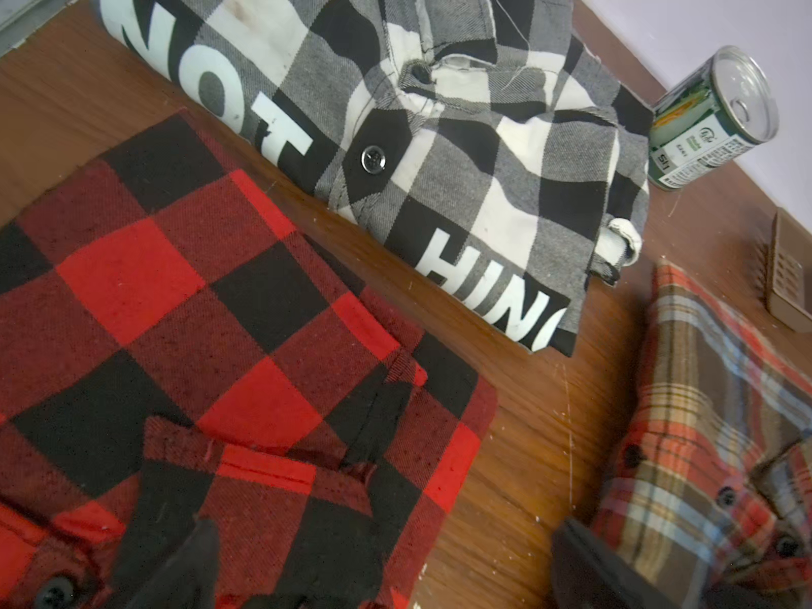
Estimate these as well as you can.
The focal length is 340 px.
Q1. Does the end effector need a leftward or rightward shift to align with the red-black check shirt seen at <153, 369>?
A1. I'm going with left.

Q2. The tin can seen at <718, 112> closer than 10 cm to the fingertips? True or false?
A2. False.

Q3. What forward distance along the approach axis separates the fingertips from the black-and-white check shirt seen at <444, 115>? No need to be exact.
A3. 15 cm forward.

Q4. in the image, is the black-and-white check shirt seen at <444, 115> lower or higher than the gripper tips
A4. The black-and-white check shirt seen at <444, 115> is higher in the image.

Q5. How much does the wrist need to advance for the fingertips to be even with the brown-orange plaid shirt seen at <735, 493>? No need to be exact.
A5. Around 8 cm to go.

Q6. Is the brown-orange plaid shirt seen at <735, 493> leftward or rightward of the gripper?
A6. Pretty sure it's right.

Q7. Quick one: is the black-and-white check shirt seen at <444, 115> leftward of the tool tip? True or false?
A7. False.

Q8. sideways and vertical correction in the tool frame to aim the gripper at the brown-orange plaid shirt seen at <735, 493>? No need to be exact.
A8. To line the gripper up with the brown-orange plaid shirt seen at <735, 493> in its own frame, it should move 22 cm right and 10 cm down.

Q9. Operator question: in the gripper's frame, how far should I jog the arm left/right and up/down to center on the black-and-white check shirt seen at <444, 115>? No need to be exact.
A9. Move the gripper 3 cm right and 9 cm up.

